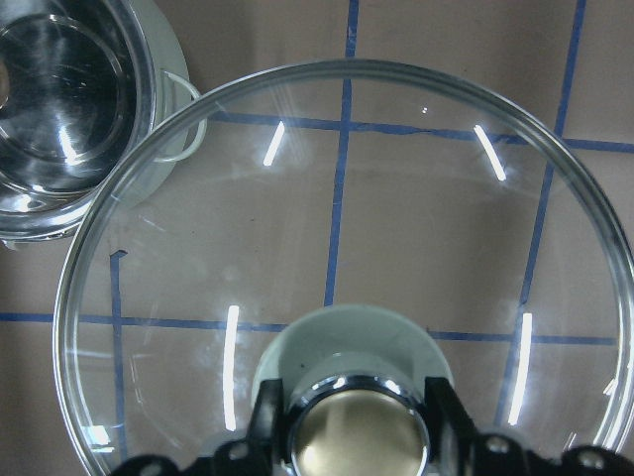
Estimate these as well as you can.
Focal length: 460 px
Q1. Relative move from jaws to the lid at <390, 185>? Give it in inches. Round it. Just the number. Use signs: + is right and up and forward.
A1. [3, 3, 14]

